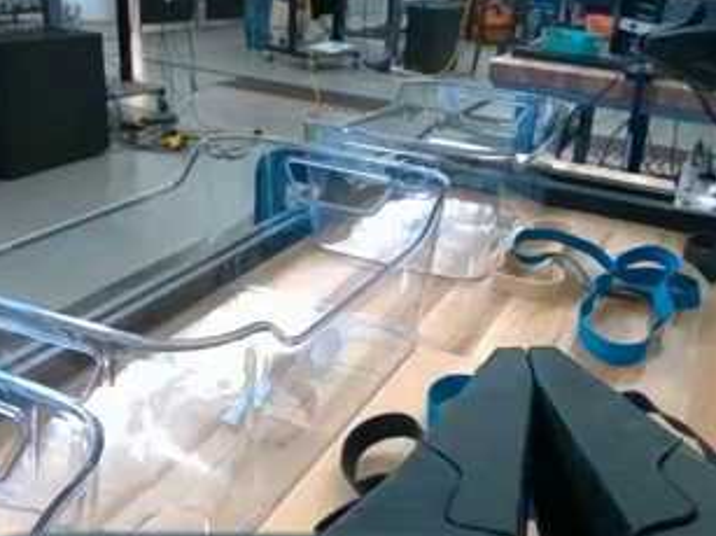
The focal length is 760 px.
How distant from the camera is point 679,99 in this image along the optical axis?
1572 mm

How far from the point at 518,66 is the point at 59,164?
2.52m

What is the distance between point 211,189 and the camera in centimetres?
345.9

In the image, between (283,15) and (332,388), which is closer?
(332,388)

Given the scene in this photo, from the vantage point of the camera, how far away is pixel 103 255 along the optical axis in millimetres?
2755

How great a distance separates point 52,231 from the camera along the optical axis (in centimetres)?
285.7

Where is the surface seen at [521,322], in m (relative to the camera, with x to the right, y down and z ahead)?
(0.113, 0.038, 0.511)

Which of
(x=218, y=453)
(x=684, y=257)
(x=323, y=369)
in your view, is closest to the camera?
(x=218, y=453)

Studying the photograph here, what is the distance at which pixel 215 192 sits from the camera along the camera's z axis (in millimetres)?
3432

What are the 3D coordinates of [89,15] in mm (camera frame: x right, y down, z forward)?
(-1476, -1413, 4415)

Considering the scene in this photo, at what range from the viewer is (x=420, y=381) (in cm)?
44.1

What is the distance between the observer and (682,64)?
19.74 inches

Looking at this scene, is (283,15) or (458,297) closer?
(458,297)

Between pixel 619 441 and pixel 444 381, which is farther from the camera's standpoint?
pixel 444 381

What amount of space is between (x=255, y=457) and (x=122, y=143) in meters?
3.85

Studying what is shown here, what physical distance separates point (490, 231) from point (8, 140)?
315.2 cm

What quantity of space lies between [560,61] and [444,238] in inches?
51.76

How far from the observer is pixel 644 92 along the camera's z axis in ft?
5.25

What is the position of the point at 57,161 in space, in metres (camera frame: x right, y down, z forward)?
(-1.329, -0.477, 3.583)

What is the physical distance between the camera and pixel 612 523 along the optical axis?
6.4 centimetres

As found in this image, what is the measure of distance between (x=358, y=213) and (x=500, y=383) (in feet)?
1.78

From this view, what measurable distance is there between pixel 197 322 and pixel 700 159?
2.097ft

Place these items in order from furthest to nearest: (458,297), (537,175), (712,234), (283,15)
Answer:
(283,15) > (537,175) > (712,234) > (458,297)
